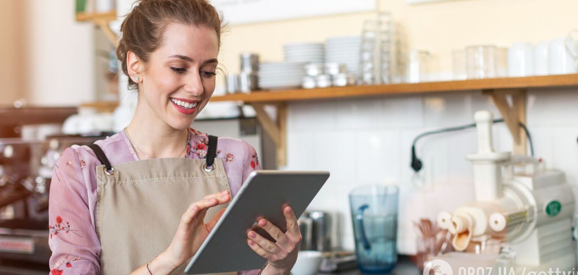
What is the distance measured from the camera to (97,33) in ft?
12.9

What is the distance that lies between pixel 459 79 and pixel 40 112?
176 centimetres

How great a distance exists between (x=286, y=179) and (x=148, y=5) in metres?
0.52

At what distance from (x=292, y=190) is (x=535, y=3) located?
125 centimetres

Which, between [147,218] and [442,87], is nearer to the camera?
[147,218]

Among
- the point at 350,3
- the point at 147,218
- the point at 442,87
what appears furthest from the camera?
the point at 350,3

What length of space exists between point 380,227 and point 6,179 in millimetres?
1418

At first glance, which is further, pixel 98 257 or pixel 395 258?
pixel 395 258

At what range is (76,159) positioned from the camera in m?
1.38

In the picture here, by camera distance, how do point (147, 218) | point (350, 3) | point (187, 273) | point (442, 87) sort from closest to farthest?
1. point (187, 273)
2. point (147, 218)
3. point (442, 87)
4. point (350, 3)

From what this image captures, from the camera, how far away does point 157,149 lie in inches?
57.7

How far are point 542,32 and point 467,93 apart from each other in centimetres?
30

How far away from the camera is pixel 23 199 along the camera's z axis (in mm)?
2607

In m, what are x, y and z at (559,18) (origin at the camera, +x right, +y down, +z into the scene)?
(0.79, -0.35, 2.04)

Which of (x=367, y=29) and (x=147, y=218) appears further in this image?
(x=367, y=29)

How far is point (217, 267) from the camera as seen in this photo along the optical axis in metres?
1.22

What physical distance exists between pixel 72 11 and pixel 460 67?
264cm

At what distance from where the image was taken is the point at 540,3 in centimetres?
206

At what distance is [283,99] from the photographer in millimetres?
2280

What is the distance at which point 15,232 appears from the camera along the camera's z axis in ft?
8.45

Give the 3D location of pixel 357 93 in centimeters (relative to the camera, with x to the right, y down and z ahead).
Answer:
(21, -14, 214)

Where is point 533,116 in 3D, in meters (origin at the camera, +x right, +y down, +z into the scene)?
(0.75, -0.06, 2.12)

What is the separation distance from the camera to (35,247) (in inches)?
97.6
